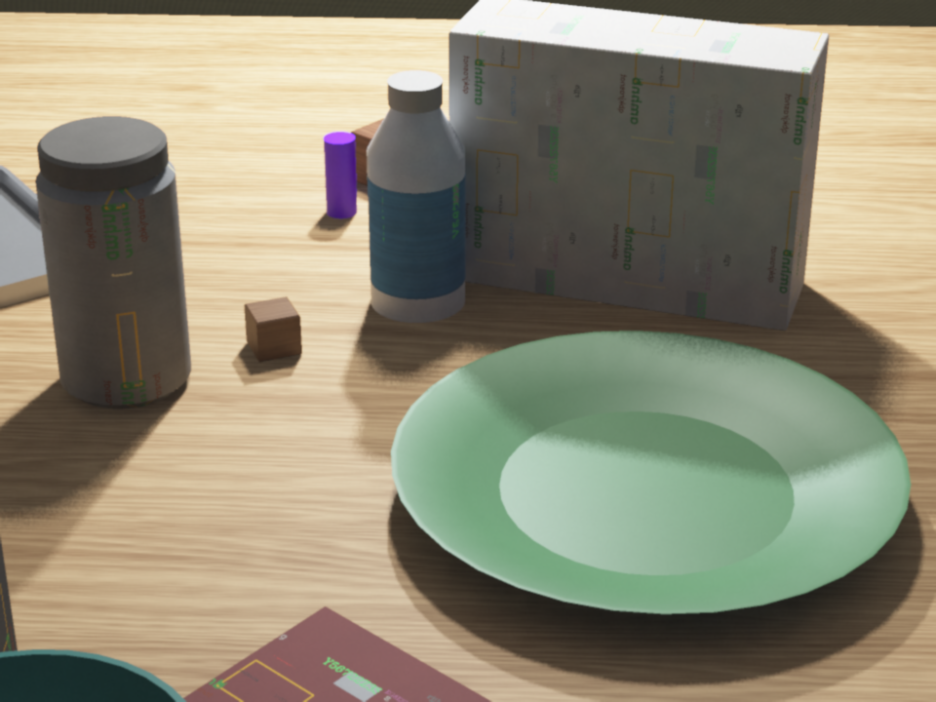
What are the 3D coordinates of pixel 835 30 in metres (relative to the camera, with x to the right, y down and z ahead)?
(0.291, -0.254, 1.475)

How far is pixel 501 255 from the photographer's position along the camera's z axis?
1.081 meters

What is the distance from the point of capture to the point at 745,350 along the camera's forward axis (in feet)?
3.224

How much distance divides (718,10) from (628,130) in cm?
272.4

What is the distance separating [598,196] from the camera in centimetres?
104.3

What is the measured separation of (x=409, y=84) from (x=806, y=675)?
0.398 m

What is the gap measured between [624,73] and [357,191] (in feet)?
0.862

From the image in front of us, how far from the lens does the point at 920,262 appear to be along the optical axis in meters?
1.121

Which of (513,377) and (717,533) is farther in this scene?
(513,377)

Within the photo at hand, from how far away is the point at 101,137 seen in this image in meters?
0.930

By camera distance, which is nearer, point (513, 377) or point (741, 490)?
point (741, 490)

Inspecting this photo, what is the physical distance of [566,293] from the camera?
107.9 centimetres

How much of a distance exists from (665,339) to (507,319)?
10.6 cm

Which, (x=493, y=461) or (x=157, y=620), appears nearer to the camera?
(x=157, y=620)

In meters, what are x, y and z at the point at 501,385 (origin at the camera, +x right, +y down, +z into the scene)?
(0.017, 0.018, 0.963)

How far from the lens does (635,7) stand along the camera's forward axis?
3.673m

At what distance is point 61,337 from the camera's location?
959 mm

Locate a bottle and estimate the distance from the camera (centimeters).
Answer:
[416,205], 101.9 centimeters

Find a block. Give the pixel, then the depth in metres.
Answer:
(273, 329), 1.008 metres
